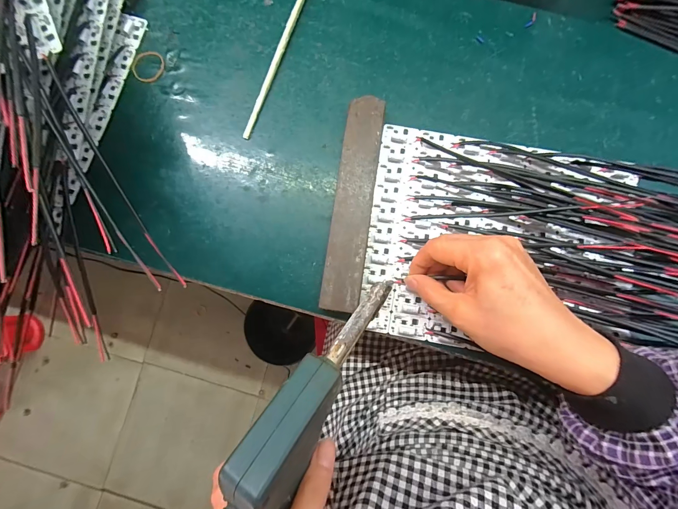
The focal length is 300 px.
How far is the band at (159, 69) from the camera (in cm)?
31.2
